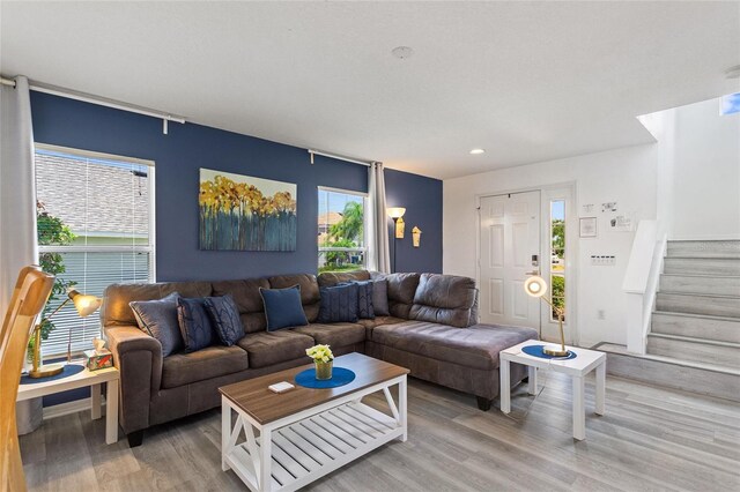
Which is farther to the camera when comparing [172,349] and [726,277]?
[726,277]

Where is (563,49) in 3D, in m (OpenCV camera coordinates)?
(1.14, -1.17, 2.15)

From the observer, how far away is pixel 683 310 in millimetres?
3766

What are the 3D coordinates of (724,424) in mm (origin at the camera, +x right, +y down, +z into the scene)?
(2490, 1255, 2559)

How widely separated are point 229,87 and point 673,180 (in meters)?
5.28

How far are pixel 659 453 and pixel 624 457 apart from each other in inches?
9.9

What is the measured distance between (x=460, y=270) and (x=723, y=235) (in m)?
3.21

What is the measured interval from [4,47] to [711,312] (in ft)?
19.8

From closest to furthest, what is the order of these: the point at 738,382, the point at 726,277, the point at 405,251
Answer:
the point at 738,382, the point at 726,277, the point at 405,251

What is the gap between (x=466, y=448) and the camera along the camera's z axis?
227 centimetres

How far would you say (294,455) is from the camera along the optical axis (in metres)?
2.09

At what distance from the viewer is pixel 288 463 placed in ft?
6.59

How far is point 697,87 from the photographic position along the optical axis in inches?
105

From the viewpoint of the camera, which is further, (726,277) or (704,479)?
(726,277)

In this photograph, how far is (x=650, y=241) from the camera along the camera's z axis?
12.5 ft

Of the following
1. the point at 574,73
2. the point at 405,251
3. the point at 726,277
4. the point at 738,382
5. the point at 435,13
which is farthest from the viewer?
the point at 405,251

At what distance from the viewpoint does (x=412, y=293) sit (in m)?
4.18

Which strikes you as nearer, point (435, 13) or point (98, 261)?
point (435, 13)

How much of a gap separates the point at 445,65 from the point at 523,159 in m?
2.92

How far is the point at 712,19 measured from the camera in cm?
190

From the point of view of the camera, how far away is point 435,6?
1.77m

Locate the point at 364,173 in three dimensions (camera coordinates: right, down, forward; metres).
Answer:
(-0.07, -0.98, 4.96)

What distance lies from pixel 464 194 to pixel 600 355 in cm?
355
